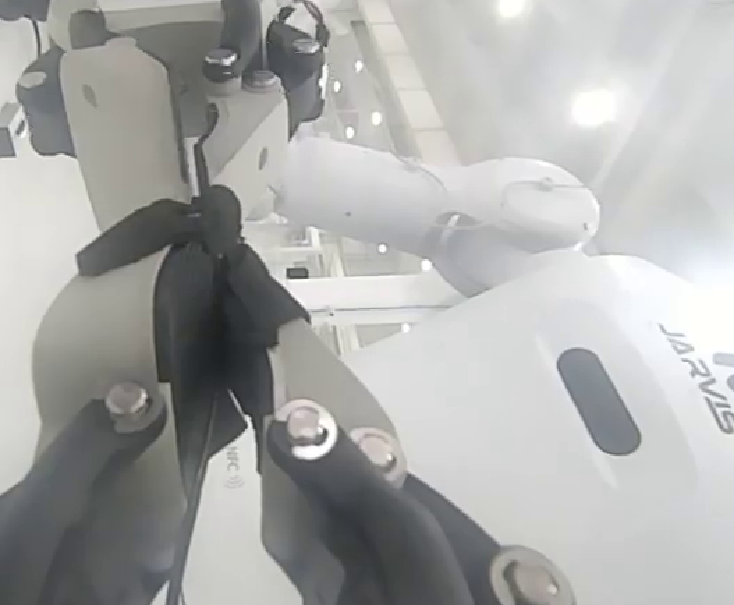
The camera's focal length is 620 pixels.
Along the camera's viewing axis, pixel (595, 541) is 38cm out.
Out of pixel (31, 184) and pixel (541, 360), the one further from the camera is pixel (31, 184).
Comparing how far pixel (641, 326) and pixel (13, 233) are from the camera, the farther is pixel (13, 233).
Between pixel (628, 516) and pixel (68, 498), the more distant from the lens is pixel (628, 516).
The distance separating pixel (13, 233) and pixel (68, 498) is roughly 253cm.
